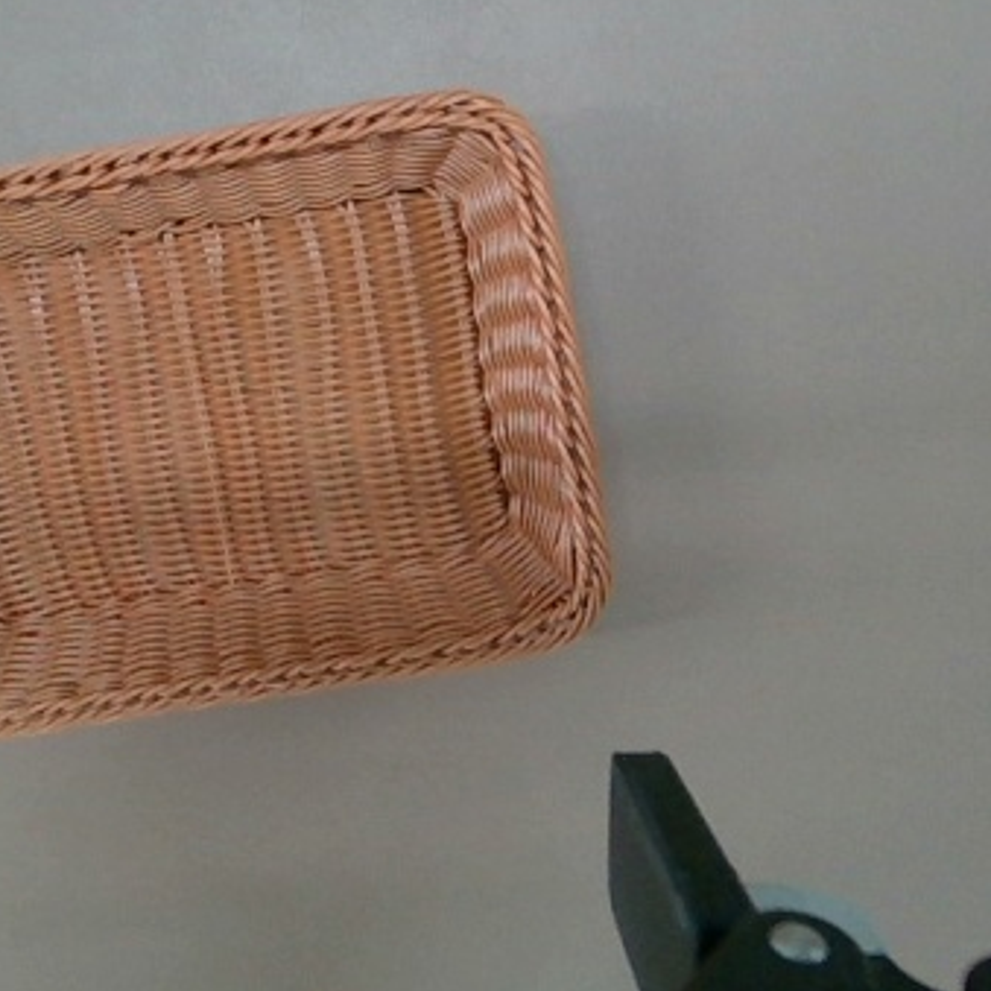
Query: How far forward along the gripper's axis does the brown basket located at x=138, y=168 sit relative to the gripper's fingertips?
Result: 31.9cm
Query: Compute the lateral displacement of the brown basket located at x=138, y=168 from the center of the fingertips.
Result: left by 7.9cm
